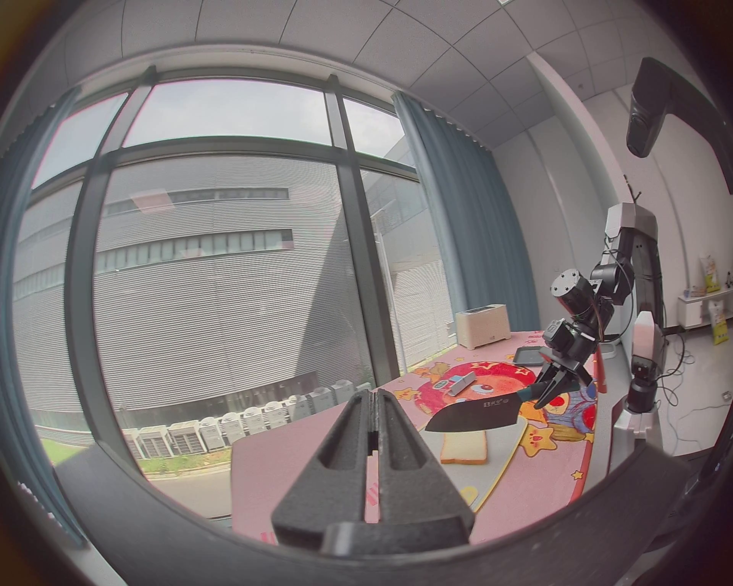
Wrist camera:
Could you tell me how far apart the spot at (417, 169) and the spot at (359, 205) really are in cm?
74.2 centimetres

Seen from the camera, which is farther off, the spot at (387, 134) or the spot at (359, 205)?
The spot at (387, 134)

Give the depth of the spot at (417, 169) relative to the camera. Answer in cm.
136.2 centimetres

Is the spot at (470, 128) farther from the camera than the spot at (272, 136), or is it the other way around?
The spot at (470, 128)

